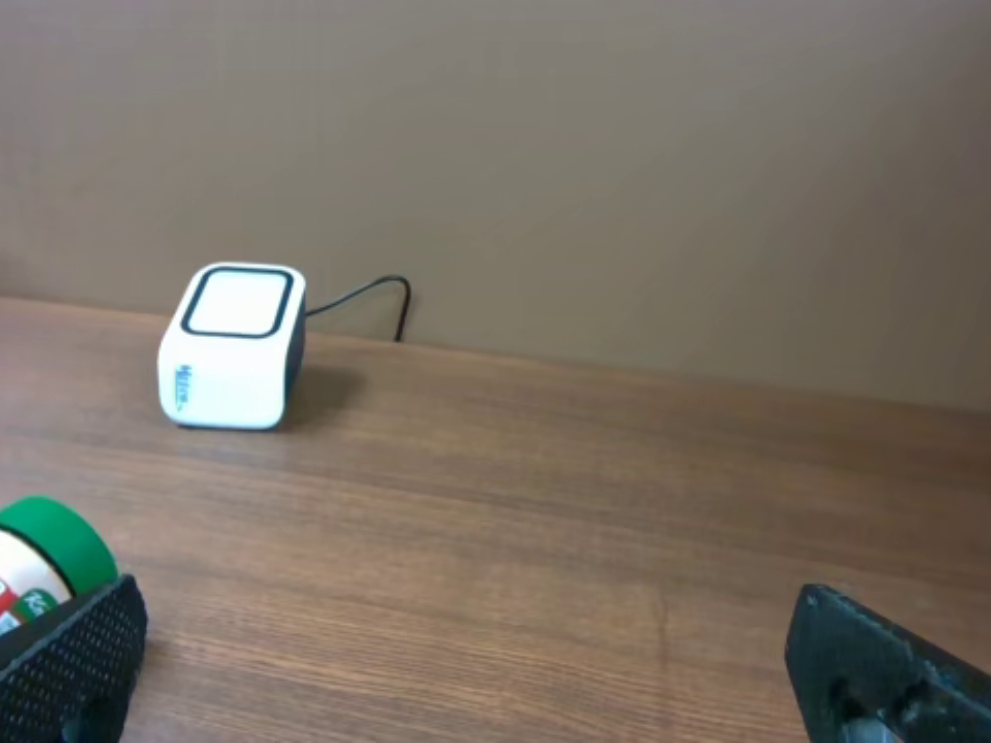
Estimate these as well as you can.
Tell me the along-axis distance from the gripper's tips to the green lid seen at 40,519.
Answer: 16.1 centimetres
Should the hand be moved left or right to match up with the green lid seen at 40,519?
Answer: Left
